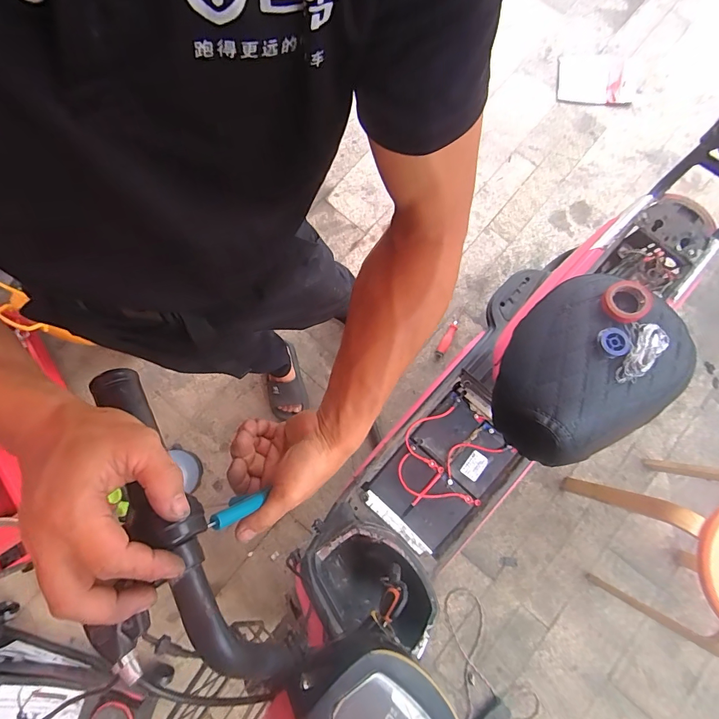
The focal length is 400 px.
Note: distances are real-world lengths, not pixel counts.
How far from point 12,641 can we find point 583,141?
2224 millimetres

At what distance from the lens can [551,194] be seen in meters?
1.332

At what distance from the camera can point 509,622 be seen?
3.758ft

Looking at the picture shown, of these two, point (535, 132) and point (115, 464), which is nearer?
point (115, 464)

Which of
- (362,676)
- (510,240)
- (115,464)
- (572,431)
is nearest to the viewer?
(115,464)

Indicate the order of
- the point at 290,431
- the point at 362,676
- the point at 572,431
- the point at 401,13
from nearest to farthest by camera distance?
the point at 401,13 → the point at 362,676 → the point at 290,431 → the point at 572,431

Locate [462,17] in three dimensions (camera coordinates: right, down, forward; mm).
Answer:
(52, -173, 200)

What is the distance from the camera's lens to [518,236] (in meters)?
1.331

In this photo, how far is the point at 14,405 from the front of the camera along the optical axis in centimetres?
25.1

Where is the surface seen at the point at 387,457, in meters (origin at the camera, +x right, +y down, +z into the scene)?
(0.067, 0.231, 0.933)

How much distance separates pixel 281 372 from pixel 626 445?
3.617ft

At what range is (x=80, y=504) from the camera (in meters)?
0.223

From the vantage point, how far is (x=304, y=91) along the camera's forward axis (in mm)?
233

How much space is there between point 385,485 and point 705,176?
148.4cm

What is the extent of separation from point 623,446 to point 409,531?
2.669ft

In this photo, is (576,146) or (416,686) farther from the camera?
(576,146)

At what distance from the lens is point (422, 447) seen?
0.924 metres

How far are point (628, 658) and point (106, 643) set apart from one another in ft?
4.695

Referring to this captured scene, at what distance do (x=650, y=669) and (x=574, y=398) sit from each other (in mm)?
1144

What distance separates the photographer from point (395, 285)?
12.95 inches

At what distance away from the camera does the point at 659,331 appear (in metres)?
0.534

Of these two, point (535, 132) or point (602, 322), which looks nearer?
point (602, 322)

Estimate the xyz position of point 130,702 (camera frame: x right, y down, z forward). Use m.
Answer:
(-0.585, 0.877, 1.010)
